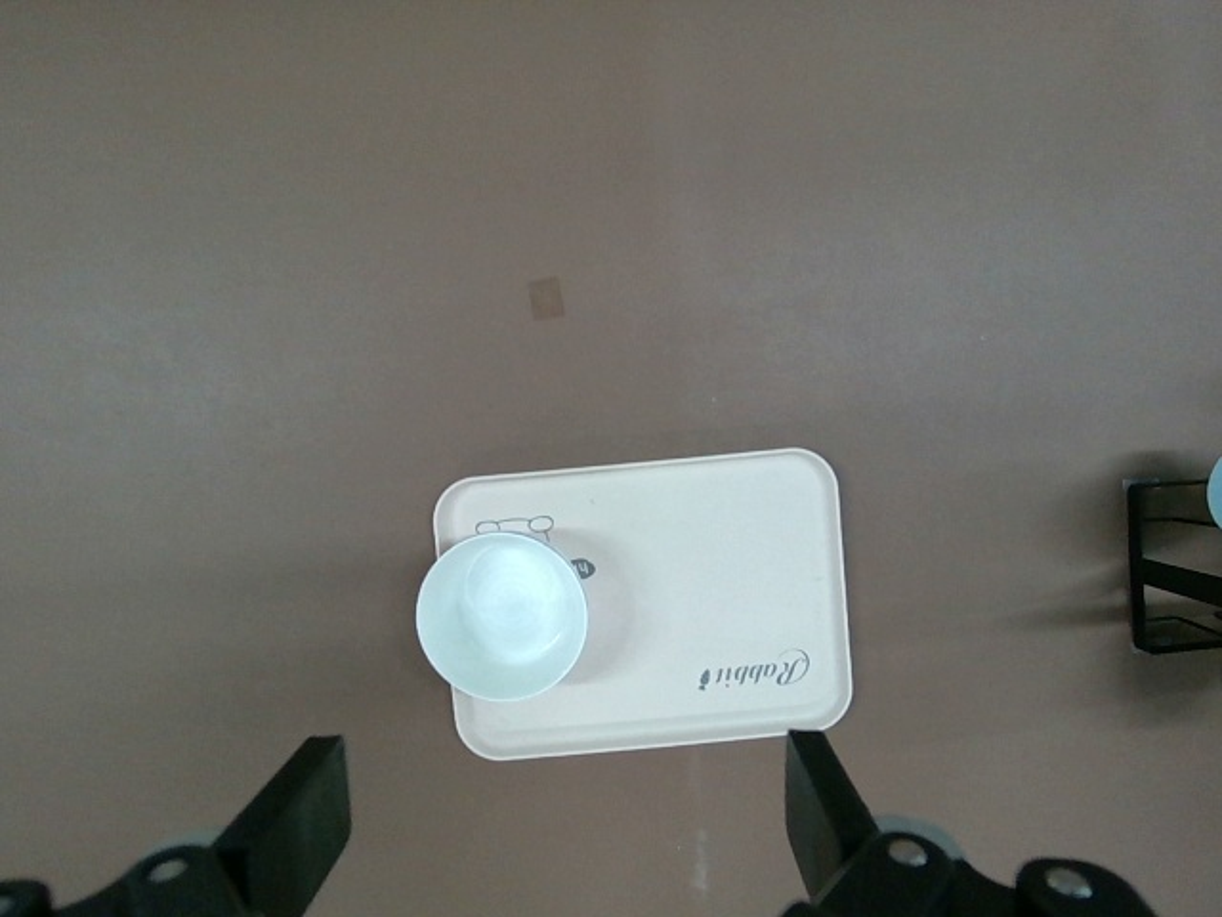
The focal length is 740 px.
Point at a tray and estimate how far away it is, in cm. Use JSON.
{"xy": [707, 558], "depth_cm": 56.8}
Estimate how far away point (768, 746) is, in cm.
57.8
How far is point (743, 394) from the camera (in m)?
0.561
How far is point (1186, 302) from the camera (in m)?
0.555
